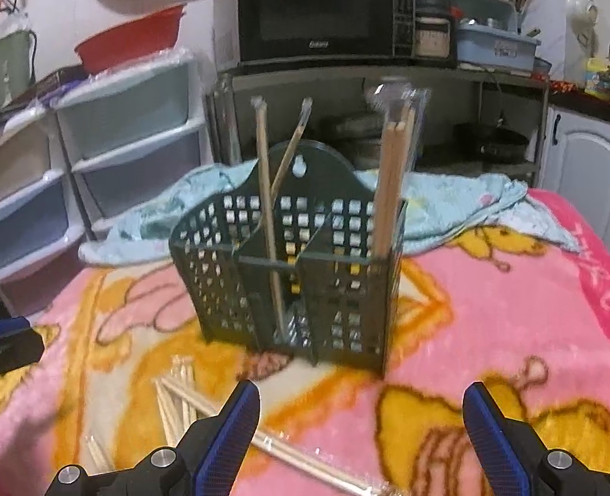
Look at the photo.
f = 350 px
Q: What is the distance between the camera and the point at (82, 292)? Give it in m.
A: 0.44 m
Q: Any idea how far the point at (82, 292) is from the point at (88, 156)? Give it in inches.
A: 17 in
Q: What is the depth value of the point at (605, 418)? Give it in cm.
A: 18 cm
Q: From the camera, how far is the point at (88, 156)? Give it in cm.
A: 70 cm
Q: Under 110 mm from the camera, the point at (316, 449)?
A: no
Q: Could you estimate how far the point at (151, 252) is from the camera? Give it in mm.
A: 493 mm
